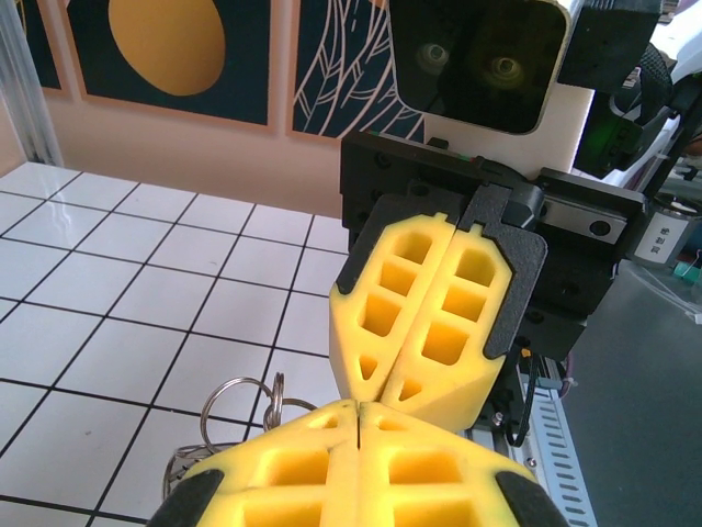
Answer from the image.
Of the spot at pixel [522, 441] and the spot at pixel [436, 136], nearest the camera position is the spot at pixel [436, 136].
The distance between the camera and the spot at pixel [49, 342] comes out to 0.467 m.
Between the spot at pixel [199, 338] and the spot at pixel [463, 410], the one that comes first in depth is the spot at pixel [463, 410].
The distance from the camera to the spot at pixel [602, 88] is 0.110 m.
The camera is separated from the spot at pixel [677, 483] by 0.444 m.
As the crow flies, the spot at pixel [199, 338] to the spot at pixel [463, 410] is 0.437 m.
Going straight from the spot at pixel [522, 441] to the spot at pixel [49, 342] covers 0.514 m.
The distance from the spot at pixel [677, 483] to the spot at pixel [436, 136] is 0.500 m.
